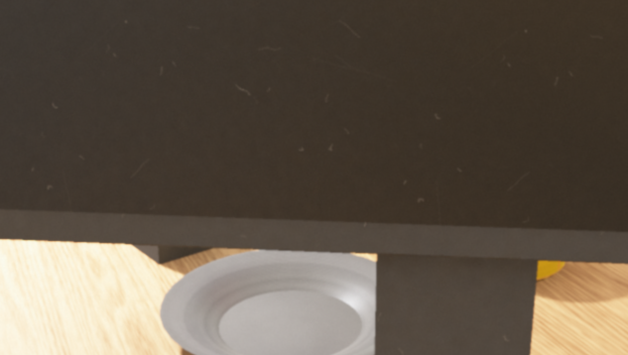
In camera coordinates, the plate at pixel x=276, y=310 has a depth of 551 mm.
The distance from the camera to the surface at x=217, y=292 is 561 mm.
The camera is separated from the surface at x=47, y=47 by 292 mm.
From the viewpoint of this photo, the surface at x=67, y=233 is 315 mm away.
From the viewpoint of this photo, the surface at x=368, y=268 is 576 mm away.
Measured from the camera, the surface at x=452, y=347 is 325 mm away.
